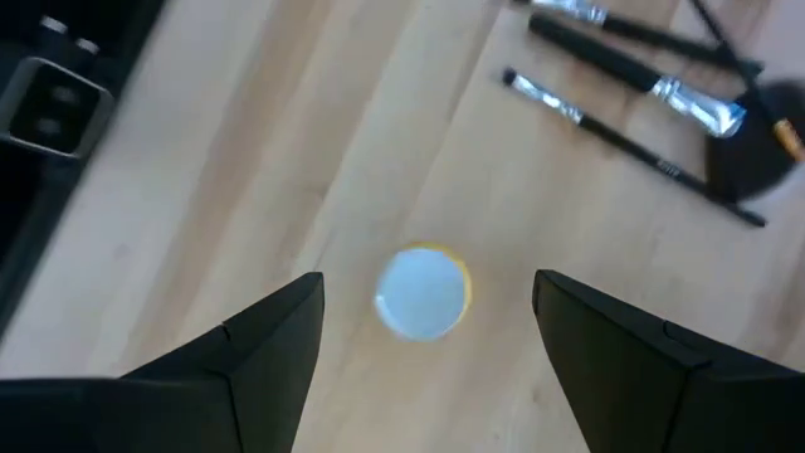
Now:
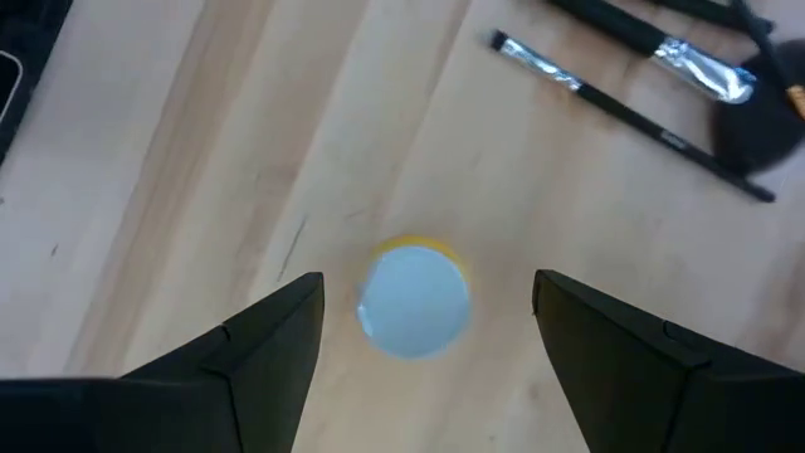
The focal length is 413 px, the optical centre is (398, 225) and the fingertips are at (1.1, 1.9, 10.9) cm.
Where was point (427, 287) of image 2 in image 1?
[433, 279]
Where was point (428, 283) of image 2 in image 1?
[434, 276]
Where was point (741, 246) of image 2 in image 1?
[734, 265]
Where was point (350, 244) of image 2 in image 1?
[374, 249]
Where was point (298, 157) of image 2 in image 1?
[331, 174]
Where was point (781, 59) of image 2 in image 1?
[768, 97]
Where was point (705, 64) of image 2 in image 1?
[697, 101]
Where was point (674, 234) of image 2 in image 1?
[671, 253]
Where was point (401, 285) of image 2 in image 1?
[413, 276]
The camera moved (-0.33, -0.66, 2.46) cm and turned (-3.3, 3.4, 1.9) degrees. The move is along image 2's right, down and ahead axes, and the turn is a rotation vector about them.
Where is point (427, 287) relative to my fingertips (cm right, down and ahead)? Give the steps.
In image 1: (433, 279)
Lens distortion: small
Without the rotation = (433, 279) rotated by (3.3, -3.4, -1.9) degrees = (410, 254)
Disparity in y = 254 - 287 = -33 px
Pixels from centre = 254 - 225 = 29 px
Depth = (focal length × move down - pixels from centre × move ahead) / disparity = (413 × (-0.66) - 29 × 2.46) / (-33) = (-272.58 - 71.34) / (-33) = -343.92 / (-33) = 10.4 cm
Right of the camera = (x - centre x) × depth / focal length = (427 - 398) × 10.4 / 413 = 0.7 cm
Down from the camera = (y - centre y) × depth / focal length = (287 - 225) × 10.4 / 413 = 1.6 cm
Offset = (right, down, depth) - fingertips = (0.7, 1.6, 10.4) - (1.1, 1.9, 10.9) = (-0.4, -0.3, -0.5) cm
Between the fingers? yes
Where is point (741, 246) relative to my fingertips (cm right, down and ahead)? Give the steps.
In image 1: (734, 265)
Lens distortion: small
Without the rotation = (734, 265) rotated by (3.3, -3.4, -1.9) degrees = (695, 230)
Disparity in x = 695 - 741 = -46 px
Pixels from centre = 695 - 398 = 297 px
Depth = (focal length × move right - pixels from centre × move ahead) / disparity = (413 × (-0.33) - 297 × 2.46) / (-46) = (-136.29 - 730.62) / (-46) = -866.91 / (-46) = 18.8 cm
Right of the camera ≈ 15.9 cm
Down from the camera ≈ 1.0 cm
Offset = (right, down, depth) - fingertips = (15.9, 1.0, 18.8) - (1.1, 1.9, 10.9) = (14.8, -0.9, 7.9) cm
Between the fingers? no
